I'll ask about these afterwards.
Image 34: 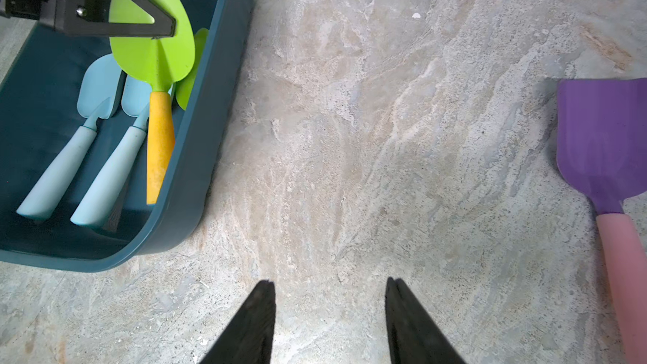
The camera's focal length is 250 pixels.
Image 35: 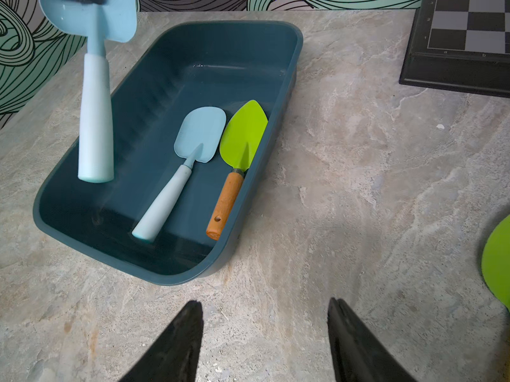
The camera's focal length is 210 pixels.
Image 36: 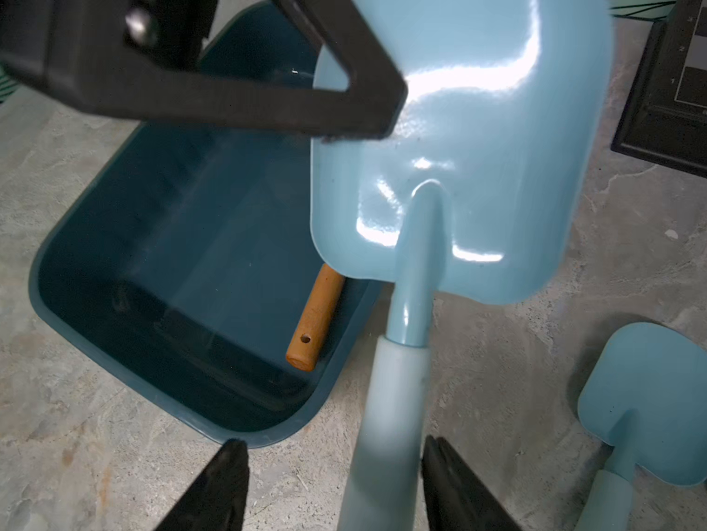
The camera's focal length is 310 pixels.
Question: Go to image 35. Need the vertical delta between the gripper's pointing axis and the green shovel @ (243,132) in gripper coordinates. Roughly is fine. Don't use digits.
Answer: Up: twenty-one millimetres.

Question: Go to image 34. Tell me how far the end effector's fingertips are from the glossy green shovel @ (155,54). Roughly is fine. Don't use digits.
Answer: Two hundred seventy-one millimetres.

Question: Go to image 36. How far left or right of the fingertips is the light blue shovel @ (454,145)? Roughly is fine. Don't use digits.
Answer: Right: thirty-seven millimetres.

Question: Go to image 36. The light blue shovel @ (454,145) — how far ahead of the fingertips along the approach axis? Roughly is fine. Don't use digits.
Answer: Thirty-eight millimetres.

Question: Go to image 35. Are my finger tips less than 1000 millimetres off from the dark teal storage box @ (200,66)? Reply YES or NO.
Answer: YES.

